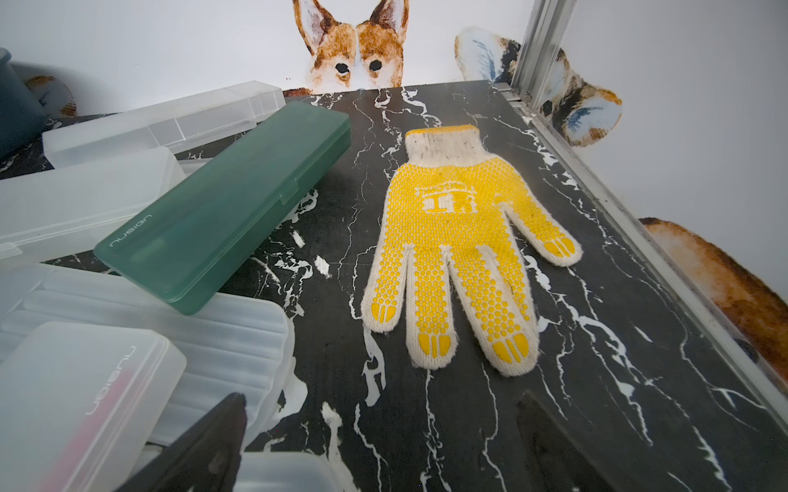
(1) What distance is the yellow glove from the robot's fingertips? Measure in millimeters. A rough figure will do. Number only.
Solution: 131
